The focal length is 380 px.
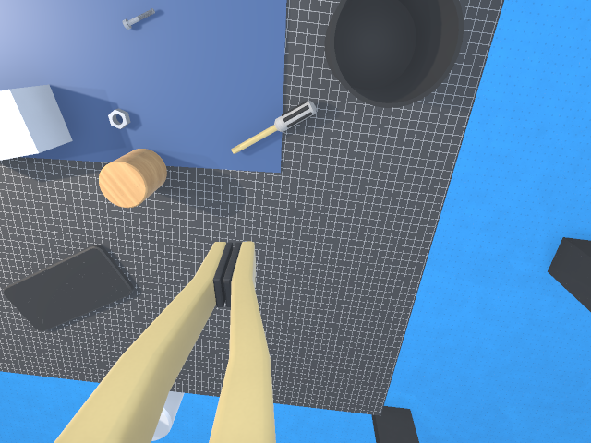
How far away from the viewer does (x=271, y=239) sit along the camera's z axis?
0.42 meters

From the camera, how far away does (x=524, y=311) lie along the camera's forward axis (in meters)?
1.52

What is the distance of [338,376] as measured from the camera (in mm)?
495

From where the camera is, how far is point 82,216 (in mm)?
415

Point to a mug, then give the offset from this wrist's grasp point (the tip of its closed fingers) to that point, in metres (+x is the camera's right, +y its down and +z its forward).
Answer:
[393, 48], offset (0.109, -0.165, 0.189)

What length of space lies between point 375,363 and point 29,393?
81.09 inches

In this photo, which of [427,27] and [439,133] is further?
[439,133]

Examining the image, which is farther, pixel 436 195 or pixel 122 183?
pixel 436 195

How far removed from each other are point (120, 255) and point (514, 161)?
1291mm

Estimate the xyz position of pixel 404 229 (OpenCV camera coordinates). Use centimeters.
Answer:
(11.7, 0.8, 40.5)

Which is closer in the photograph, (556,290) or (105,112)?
(105,112)

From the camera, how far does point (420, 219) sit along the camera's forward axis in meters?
0.40

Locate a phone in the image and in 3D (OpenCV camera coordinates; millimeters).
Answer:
(69, 288), at (-268, 79, 445)

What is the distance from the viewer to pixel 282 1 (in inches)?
12.64

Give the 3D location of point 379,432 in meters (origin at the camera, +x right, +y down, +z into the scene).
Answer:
(0.368, 0.920, 1.638)

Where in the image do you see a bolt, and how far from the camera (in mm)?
(137, 18), 326 mm

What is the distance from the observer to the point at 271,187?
392 mm

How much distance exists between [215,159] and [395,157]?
0.18m

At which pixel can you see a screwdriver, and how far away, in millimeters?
[283,123], 349 millimeters

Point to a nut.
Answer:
(114, 120)

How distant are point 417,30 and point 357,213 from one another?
0.18 m

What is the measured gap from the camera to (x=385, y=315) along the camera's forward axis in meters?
0.45

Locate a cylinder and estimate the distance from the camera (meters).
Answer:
(132, 177), 0.336 meters
